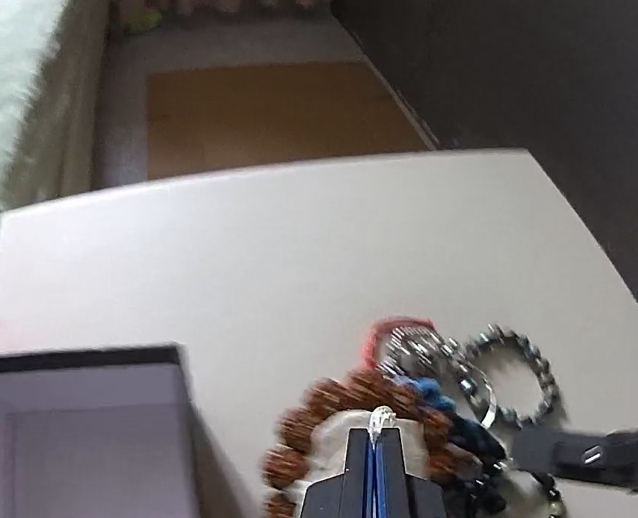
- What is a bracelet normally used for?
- Wearing on the wrist
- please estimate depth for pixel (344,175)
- Approximately 32.7cm.
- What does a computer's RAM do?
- It temporarily holds the data and programs the computer is using.
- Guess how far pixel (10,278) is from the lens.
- Approximately 23.5cm.
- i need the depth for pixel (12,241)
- Approximately 25.2cm.
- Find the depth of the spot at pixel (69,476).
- Approximately 16.8cm.
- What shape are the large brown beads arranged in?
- They are arranged in a ring.
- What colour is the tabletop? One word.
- White
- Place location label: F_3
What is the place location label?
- F_3
